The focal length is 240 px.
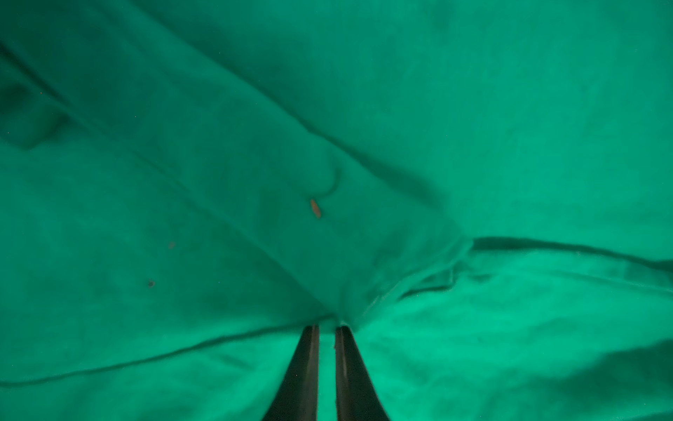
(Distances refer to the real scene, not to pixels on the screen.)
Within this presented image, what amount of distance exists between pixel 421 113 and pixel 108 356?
6.07 inches

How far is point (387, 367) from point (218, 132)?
0.117 metres

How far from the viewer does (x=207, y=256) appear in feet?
0.315

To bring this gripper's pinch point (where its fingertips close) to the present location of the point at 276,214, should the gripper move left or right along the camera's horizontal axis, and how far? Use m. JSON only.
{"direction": "left", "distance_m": 0.022}

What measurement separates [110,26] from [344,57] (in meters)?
0.075

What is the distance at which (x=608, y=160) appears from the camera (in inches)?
3.26

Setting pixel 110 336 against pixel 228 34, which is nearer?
pixel 228 34

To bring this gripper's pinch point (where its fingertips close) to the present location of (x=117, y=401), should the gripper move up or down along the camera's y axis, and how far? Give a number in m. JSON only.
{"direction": "down", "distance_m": 0.030}

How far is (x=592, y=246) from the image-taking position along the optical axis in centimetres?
9.4

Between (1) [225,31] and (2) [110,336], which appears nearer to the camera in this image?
(1) [225,31]

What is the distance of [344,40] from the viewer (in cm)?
7.4

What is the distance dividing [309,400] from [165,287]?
0.073 metres

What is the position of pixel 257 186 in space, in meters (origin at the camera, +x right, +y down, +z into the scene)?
(-0.028, -0.007, 0.091)

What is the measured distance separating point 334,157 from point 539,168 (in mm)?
75

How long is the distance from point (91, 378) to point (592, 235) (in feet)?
0.703

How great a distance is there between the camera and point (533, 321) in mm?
104

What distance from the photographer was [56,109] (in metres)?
0.078

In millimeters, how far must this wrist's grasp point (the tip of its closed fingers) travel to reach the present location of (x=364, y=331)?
16

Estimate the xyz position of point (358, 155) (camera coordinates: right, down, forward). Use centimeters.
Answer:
(1.1, -1.8, 8.9)

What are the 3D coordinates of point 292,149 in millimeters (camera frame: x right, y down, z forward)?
(-14, -20, 88)

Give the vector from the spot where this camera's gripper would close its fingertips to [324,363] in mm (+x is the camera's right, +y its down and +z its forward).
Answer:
(-2, 16, 11)

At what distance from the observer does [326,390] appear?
0.360 ft

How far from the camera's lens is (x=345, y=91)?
0.079 m

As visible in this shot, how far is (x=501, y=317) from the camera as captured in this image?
0.339ft

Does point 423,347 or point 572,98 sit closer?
point 572,98
